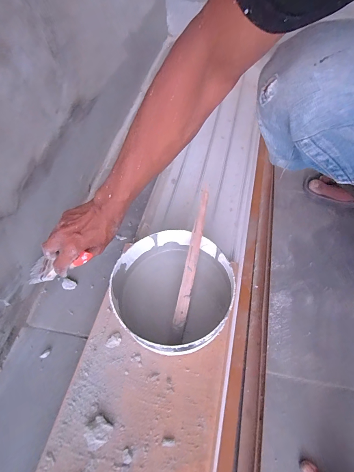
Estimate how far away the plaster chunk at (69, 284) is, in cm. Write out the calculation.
Edge pixels: (61, 283), (77, 283)
Physical size ≈ 3.0 cm
Size in pixels = 77 − 61 = 16 px
Focal length ≈ 260 px
Depth = focal length × physical size / size in pixels = 260 × 3.0 / 16 = 48.8 cm
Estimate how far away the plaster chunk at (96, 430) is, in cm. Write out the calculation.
Edge pixels: (112, 424), (88, 449)
Physical size ≈ 4.5 cm
Size in pixels = √((112 − 88)² + (449 − 424)²) = 35 px
Depth = focal length × physical size / size in pixels = 260 × 4.5 / 35 = 33.4 cm
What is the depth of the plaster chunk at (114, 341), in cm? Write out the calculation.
Edge pixels: (106, 340), (121, 340)
Physical size ≈ 2.3 cm
Size in pixels = 121 − 106 = 15 px
Depth = focal length × physical size / size in pixels = 260 × 2.3 / 15 = 39.9 cm
